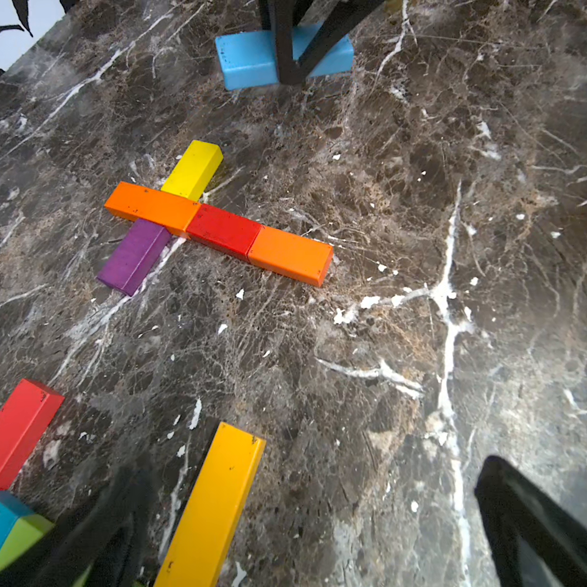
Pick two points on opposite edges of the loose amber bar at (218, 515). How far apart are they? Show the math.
Actual size ≈ 3.2 cm
Edge pixels: (187, 503), (238, 524)
Apparent size = √((238 − 187)² + (524 − 503)²) = 55 px
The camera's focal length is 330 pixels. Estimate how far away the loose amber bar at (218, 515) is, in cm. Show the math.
Depth = focal length × actual size / apparent size = 330 × 3.2 / 55 = 19.2 cm
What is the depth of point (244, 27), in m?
0.411
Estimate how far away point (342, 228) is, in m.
0.272
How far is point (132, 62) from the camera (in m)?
0.409
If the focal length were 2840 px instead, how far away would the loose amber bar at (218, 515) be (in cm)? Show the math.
Depth = focal length × actual size / apparent size = 2840 × 3.2 / 55 = 165.2 cm
